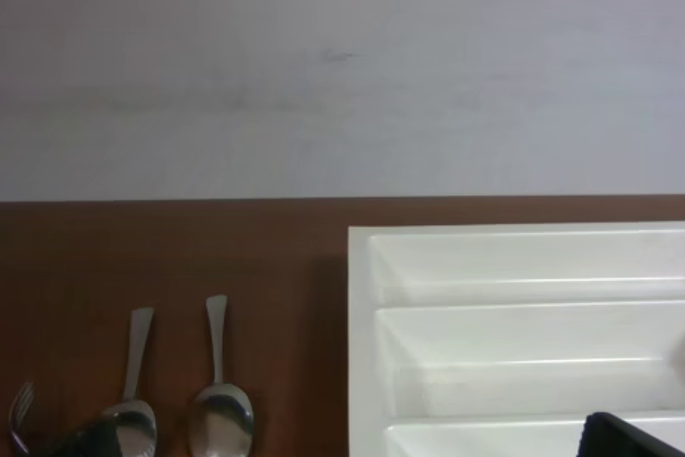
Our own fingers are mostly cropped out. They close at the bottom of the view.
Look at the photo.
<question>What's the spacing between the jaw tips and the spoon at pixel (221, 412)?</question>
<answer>230 millimeters</answer>
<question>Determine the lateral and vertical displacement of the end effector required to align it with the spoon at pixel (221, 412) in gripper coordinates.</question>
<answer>83 millimeters to the left / 141 millimeters down</answer>
